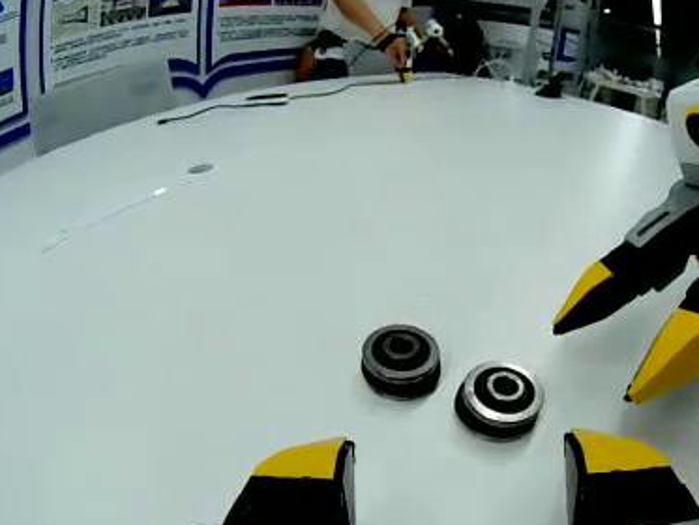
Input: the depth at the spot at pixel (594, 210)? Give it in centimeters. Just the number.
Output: 39.7
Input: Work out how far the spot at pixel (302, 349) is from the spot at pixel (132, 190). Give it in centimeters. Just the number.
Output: 38.9
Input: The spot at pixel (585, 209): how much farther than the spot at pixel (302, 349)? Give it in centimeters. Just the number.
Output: 16.4
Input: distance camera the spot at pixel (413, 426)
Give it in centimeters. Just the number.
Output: 18.6
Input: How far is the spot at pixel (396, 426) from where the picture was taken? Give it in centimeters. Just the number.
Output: 18.7
